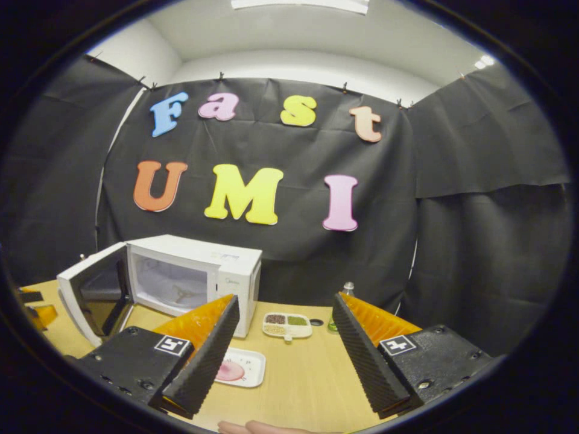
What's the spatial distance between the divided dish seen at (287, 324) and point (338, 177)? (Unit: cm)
It comes to 72.1cm.
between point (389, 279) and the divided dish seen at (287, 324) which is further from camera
That would be point (389, 279).
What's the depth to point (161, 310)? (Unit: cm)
Approximately 45.5cm.
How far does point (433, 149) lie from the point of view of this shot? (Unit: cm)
Roughly 71.7cm.
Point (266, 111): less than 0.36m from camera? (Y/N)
N
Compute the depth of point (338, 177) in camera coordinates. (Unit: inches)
33.8in from the camera.
